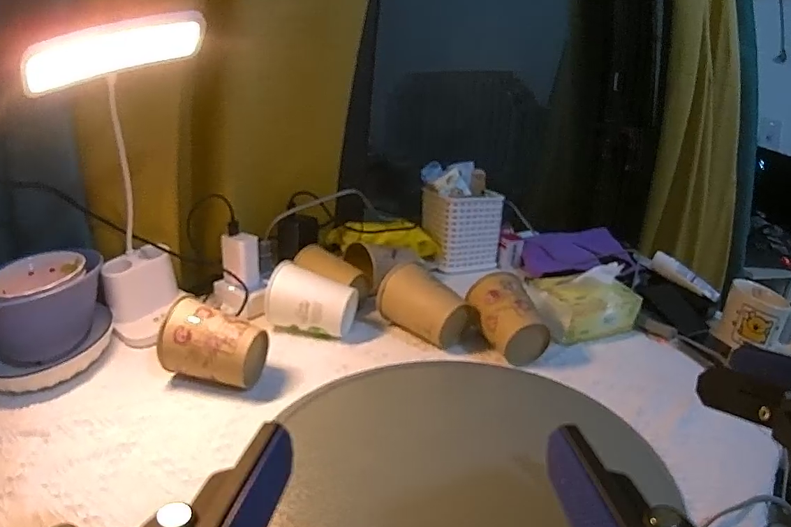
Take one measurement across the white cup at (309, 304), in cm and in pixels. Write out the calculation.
Real size: about 5.9 cm
Opposite edges: (303, 330), (318, 274)
Size in the image = sqrt((318 - 303)^2 + (330 - 274)^2) = 58 px
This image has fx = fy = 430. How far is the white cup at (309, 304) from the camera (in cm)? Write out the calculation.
Depth = focal length * real size / size in the image = 430 * 5.9 / 58 = 43.7 cm
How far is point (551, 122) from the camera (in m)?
1.042
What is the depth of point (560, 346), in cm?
45.4
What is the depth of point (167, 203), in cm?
41.2
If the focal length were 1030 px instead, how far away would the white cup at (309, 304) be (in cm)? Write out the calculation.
Depth = focal length * real size / size in the image = 1030 * 5.9 / 58 = 104.8 cm
